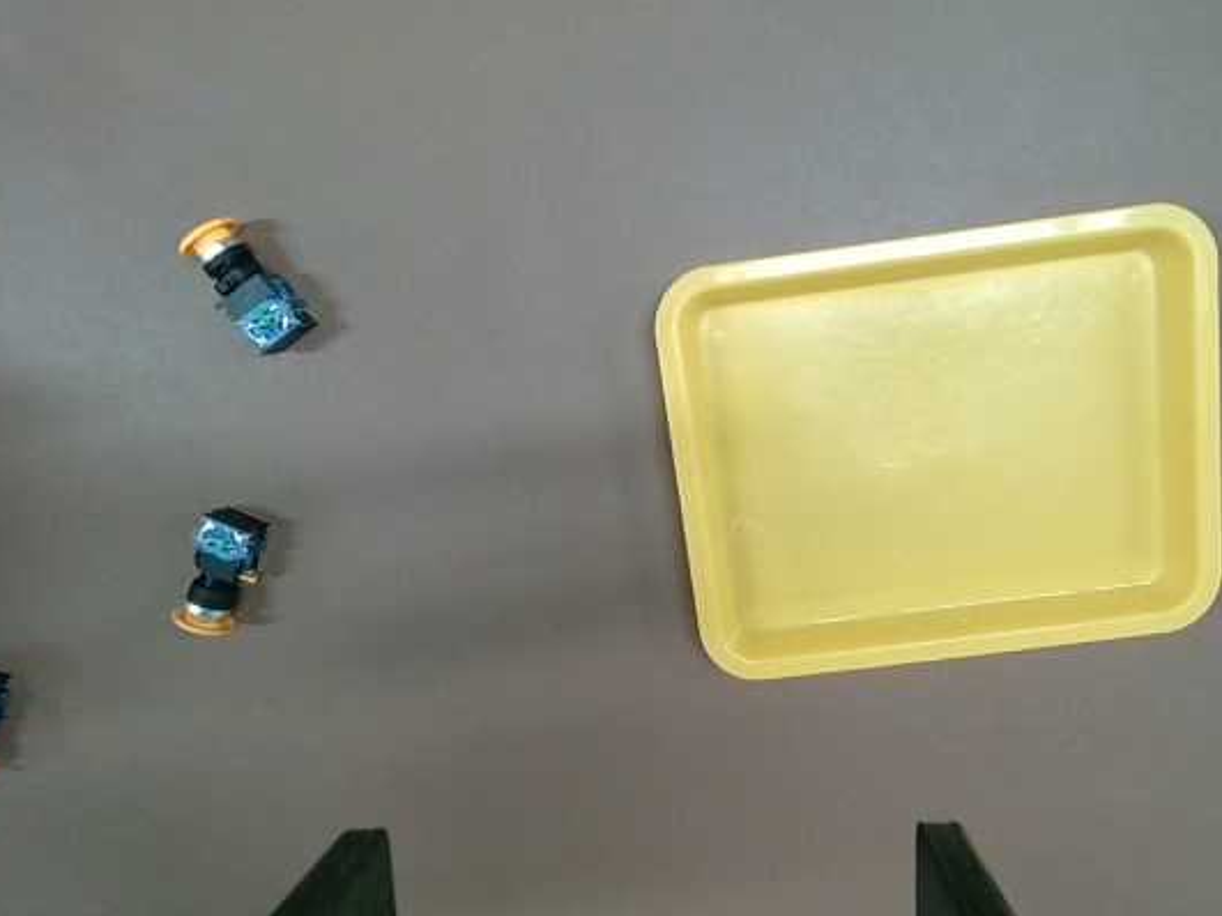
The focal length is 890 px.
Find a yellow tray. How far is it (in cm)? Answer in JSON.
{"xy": [946, 443], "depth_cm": 56.9}
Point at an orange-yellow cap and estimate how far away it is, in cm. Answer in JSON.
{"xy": [215, 231], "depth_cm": 53.1}
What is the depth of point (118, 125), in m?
0.545
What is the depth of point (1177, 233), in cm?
51.5
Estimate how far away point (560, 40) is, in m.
0.525
